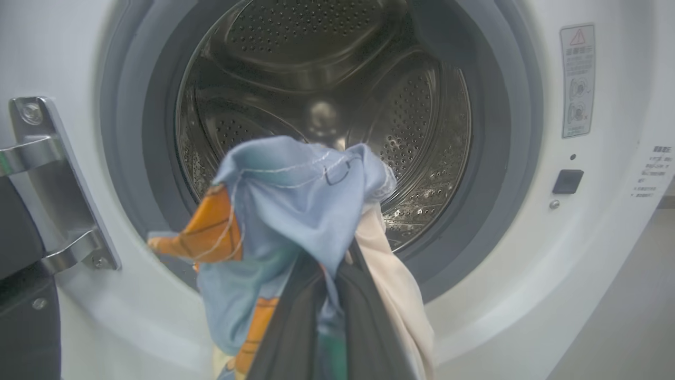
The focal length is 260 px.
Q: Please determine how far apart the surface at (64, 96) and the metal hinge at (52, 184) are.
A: 6.4 centimeters
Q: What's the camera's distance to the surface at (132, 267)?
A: 22.2 centimeters
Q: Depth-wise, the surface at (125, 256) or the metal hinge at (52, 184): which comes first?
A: the metal hinge at (52, 184)
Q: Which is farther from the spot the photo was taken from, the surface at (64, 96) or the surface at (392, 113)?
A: the surface at (392, 113)
